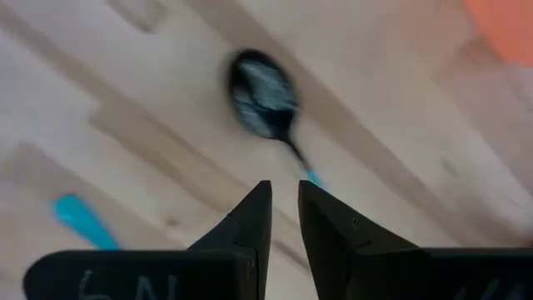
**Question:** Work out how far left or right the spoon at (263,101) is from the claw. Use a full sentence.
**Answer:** The side-to-side move that centers the gripper on the spoon at (263,101) is 1.1 cm left.

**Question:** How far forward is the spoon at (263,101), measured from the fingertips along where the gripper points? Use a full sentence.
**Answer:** Moving straight along its axis, the tool tip reaches the level of the spoon at (263,101) after 5.0 cm.

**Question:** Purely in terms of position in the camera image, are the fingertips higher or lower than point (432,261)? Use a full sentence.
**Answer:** The fingertips are higher in the camera image.

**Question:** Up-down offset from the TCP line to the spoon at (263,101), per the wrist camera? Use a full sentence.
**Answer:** In the wrist camera image, the vertical offset of the spoon at (263,101) from the gripper's pointing line is 2.8 cm up.

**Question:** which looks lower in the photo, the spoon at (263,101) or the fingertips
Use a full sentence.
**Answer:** In the photo, the fingertips appear lower than the spoon at (263,101).

